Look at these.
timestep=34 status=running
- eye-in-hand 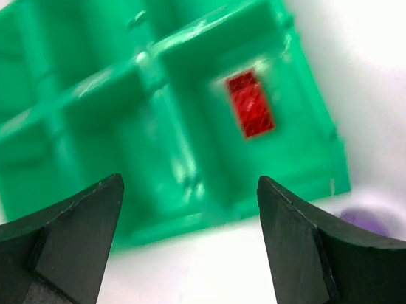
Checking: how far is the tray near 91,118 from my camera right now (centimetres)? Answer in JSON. {"value_cm": 32}
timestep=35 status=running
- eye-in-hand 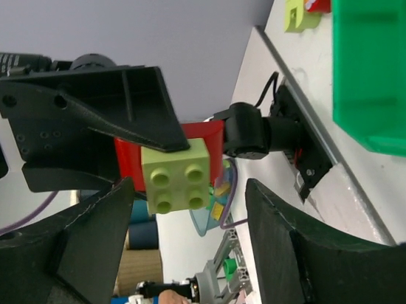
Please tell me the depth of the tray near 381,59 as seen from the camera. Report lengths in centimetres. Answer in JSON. {"value_cm": 31}
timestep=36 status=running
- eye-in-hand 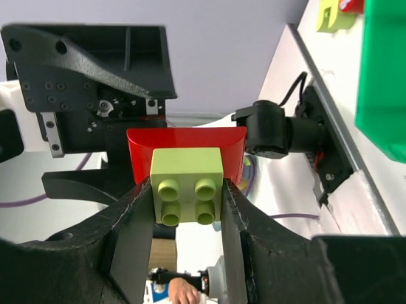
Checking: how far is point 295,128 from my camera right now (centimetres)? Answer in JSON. {"value_cm": 48}
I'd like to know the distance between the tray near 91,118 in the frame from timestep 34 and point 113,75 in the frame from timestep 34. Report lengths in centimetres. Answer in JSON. {"value_cm": 8}
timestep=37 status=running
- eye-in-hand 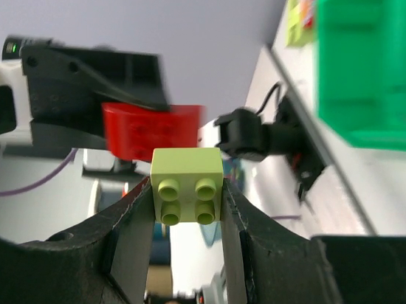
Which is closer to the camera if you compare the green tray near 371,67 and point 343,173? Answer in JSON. {"value": "green tray near 371,67"}
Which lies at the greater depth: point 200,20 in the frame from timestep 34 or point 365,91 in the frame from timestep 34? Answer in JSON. {"value": "point 365,91 in the frame from timestep 34"}
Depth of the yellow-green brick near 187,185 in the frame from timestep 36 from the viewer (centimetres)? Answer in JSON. {"value_cm": 13}
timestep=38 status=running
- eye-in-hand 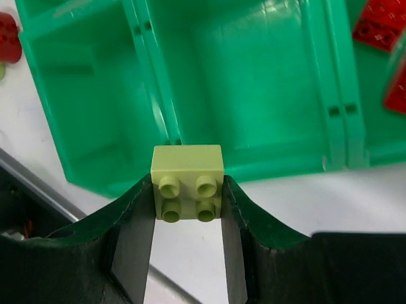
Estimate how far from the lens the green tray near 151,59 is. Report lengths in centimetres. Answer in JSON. {"value_cm": 21}
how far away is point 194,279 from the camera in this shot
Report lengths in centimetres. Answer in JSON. {"value_cm": 35}
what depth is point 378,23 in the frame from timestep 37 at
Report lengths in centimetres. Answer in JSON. {"value_cm": 34}
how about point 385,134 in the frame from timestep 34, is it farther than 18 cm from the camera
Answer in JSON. {"value": true}
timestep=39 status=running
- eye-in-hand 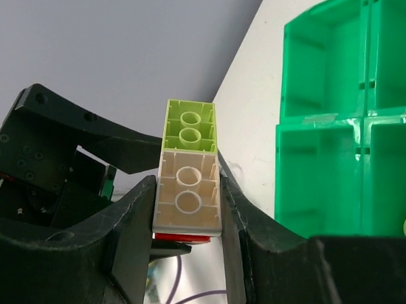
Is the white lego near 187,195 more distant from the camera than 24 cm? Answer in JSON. {"value": false}
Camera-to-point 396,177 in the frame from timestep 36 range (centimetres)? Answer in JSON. {"value_cm": 35}
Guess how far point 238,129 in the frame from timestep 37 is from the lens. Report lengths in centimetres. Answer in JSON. {"value_cm": 49}
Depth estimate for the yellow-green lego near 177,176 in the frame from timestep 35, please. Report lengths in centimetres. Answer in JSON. {"value_cm": 14}
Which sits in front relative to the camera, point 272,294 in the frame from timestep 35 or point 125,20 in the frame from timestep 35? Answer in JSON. {"value": "point 272,294 in the frame from timestep 35"}
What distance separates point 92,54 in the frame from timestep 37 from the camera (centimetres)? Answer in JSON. {"value_cm": 21}
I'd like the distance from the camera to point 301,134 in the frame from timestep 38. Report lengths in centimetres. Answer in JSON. {"value_cm": 27}
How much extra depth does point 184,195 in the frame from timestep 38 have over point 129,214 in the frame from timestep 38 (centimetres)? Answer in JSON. {"value_cm": 4}
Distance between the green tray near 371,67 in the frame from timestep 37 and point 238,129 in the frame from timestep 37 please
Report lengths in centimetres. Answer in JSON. {"value_cm": 21}
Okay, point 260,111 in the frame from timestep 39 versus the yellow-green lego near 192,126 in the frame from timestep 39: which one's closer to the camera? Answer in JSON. {"value": "yellow-green lego near 192,126 in the frame from timestep 39"}
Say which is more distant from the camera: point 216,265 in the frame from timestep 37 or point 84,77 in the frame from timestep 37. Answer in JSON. {"value": "point 216,265 in the frame from timestep 37"}
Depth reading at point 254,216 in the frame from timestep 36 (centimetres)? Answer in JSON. {"value_cm": 9}
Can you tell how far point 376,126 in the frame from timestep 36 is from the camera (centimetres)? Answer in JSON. {"value_cm": 30}
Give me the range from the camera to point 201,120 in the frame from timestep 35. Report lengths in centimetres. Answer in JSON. {"value_cm": 88}
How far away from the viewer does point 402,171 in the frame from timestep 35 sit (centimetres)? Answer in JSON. {"value_cm": 33}
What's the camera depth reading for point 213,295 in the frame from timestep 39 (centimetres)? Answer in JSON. {"value_cm": 65}
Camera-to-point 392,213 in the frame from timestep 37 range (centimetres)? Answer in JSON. {"value_cm": 34}
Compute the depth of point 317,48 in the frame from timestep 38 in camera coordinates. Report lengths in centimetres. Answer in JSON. {"value_cm": 18}
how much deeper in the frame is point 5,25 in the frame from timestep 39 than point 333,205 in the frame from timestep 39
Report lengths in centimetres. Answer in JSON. {"value_cm": 8}
